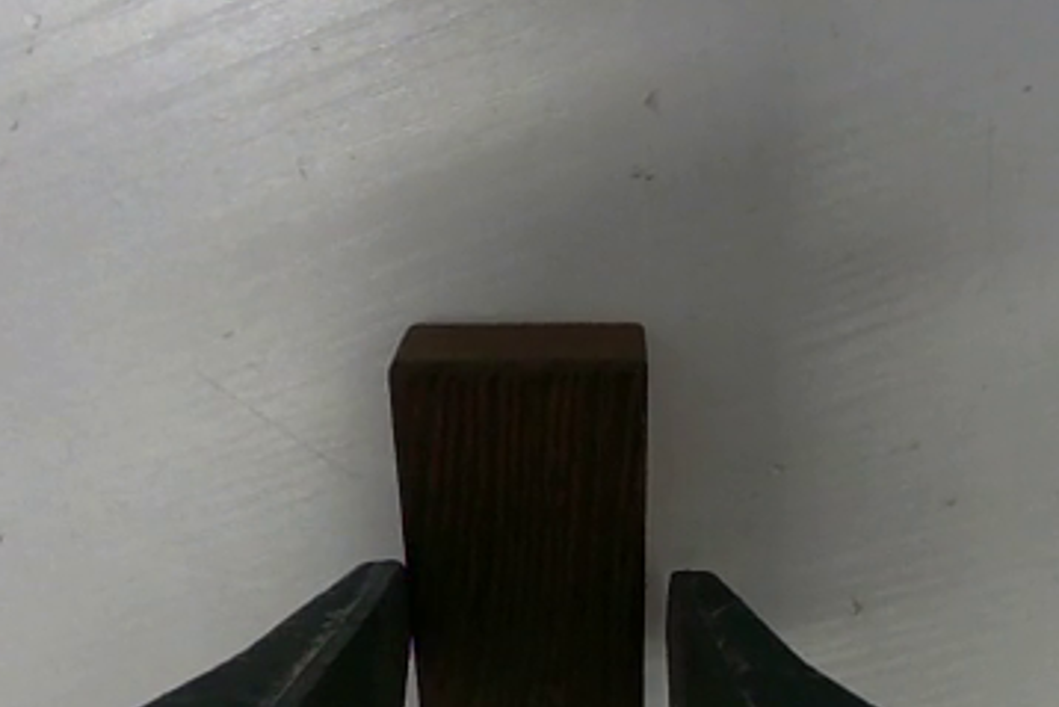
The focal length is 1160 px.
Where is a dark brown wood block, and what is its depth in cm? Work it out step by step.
Pixel: (516, 418)
Opposite edges: (406, 547), (643, 547)
Size in pixels = 643 - 406 = 237 px
True size: about 2.8 cm
Depth = focal length * true size / size in pixels = 1160 * 2.8 / 237 = 13.7 cm
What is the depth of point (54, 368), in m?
0.146
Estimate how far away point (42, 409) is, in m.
0.149
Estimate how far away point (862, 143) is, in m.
0.132
